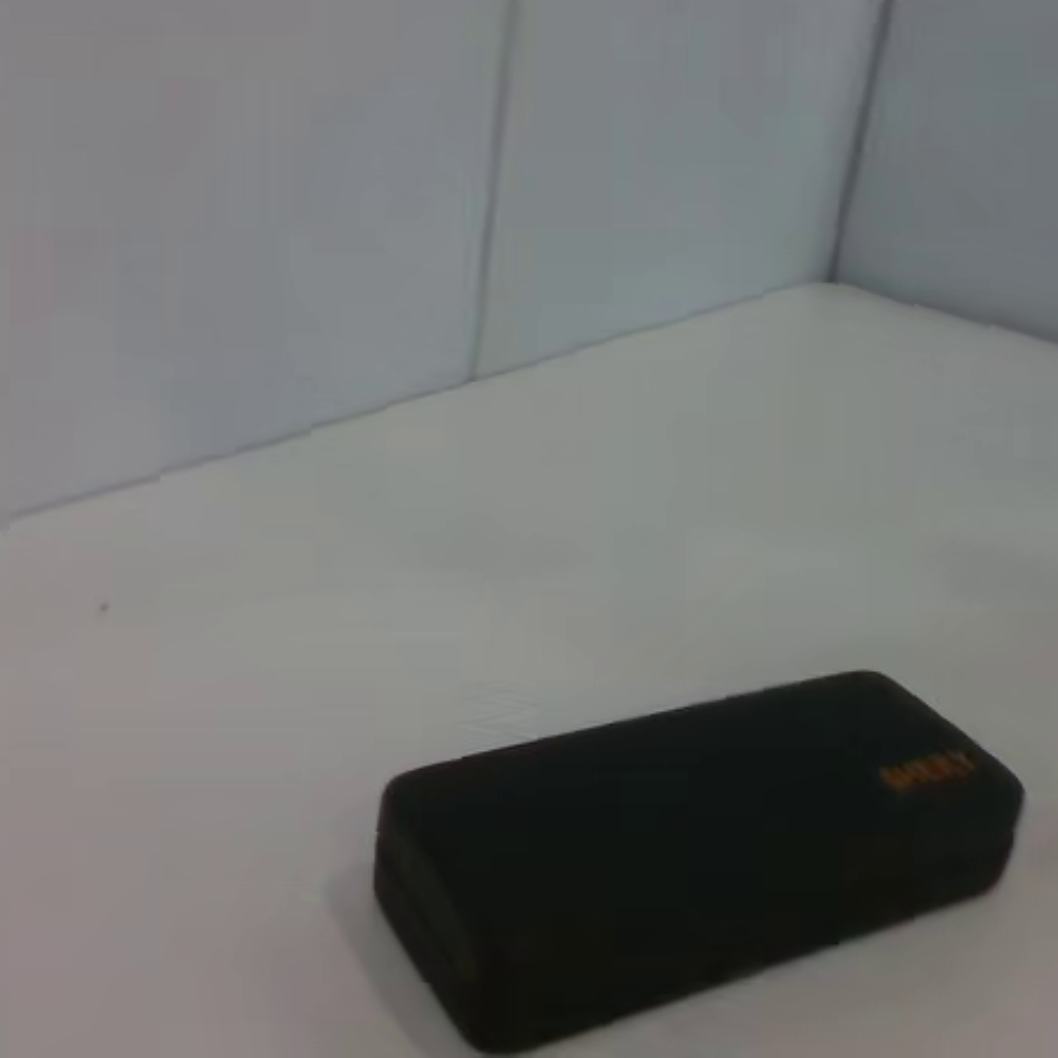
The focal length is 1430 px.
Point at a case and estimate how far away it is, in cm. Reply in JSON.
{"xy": [696, 851], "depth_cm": 33.9}
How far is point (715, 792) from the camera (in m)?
0.361
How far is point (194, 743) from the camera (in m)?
0.405
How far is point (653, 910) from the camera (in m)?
0.320
